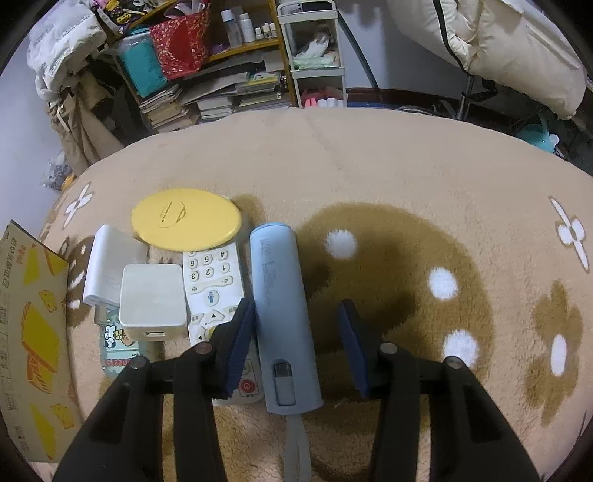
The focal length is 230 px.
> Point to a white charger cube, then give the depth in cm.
column 152, row 300, 11.8cm
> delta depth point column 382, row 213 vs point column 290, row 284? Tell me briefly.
Looks like 3.2cm.
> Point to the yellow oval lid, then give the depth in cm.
column 185, row 219, 15.7cm
